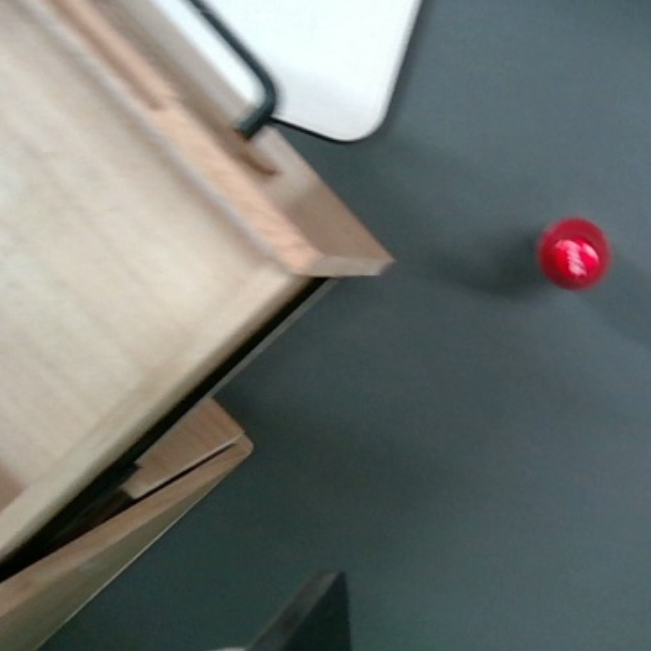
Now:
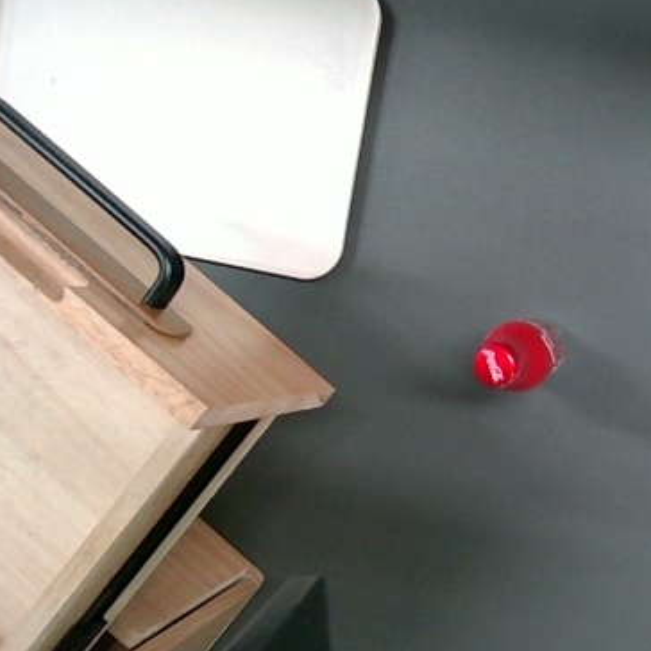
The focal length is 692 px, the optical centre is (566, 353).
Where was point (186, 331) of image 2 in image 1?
[277, 170]
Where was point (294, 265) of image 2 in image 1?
[328, 124]
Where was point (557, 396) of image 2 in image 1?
[584, 300]
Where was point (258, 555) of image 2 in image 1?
[250, 424]
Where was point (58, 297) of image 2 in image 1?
[154, 106]
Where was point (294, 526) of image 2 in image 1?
[293, 398]
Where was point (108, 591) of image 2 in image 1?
[148, 435]
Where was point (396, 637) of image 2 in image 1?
[386, 519]
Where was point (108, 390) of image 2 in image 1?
[153, 224]
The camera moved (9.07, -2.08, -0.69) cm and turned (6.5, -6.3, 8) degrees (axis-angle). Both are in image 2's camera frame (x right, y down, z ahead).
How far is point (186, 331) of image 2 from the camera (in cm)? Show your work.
Same point in image 1: (277, 170)
Lens distortion: small
Corrected for the turn = (277, 170) rotated by (-6.5, 6.3, -8) degrees = (352, 291)
Shift in x = 352 − 186 = 166 px
Pixels from centre = 352 − 566 = -214 px
Depth = (focal length × move right − pixels from centre × move ahead) ÷ shift = (692 × 9.07 − (-214) × (-0.69)) ÷ 166 = (6276.44 − 147.66) ÷ 166 = 6128.78 ÷ 166 = 36.9 cm
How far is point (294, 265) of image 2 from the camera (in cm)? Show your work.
Same point in image 1: (328, 124)
Lens distortion: small
Corrected for the turn = (328, 124) rotated by (-6.5, 6.3, -8) degrees = (393, 242)
Shift in x = 393 − 294 = 99 px
Pixels from centre = 393 − 566 = -173 px
Depth = (focal length × move right − pixels from centre × move ahead) ÷ shift = (692 × 9.07 − (-173) × (-0.69)) ÷ 99 = (6276.44 − 119.37) ÷ 99 = 6157.07 ÷ 99 = 62.2 cm
